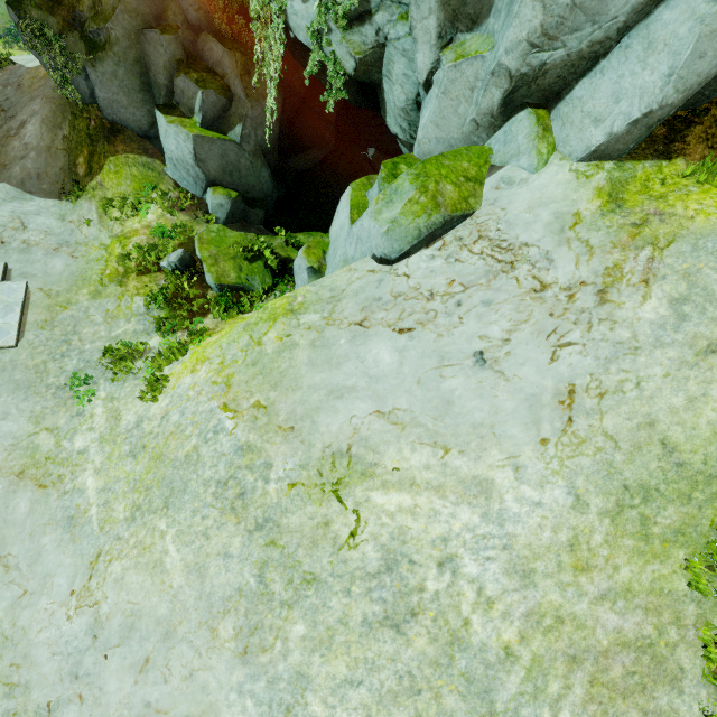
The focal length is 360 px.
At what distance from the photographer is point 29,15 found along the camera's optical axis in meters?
10.9

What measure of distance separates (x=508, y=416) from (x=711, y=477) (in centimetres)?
256

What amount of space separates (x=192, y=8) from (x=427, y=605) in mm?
15747

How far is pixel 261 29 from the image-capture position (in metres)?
9.14

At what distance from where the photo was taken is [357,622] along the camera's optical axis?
5.31 meters

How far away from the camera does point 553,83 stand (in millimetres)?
5859

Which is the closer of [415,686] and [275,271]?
[415,686]

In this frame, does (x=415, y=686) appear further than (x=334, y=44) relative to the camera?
No

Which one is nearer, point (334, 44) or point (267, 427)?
point (267, 427)

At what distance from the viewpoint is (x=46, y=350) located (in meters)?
10.5

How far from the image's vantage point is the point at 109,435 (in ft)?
29.4

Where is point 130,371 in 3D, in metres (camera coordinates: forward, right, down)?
(10.40, -6.61, 0.37)

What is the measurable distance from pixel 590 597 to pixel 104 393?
1164cm

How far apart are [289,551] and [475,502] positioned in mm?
3043

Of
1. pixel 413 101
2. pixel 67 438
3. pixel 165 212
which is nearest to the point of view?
pixel 413 101

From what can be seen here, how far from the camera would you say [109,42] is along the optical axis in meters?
11.1

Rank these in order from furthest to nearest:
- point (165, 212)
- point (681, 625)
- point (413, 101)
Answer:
point (165, 212) → point (413, 101) → point (681, 625)

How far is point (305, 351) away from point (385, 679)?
17.1ft

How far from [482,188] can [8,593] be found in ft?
41.9

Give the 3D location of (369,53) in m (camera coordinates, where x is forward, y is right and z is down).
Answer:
(7.39, 0.22, -6.29)

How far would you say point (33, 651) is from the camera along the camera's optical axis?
268 inches

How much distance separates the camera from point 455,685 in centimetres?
489

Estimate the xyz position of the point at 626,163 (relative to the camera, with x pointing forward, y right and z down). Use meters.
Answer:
(5.87, 4.39, -3.20)
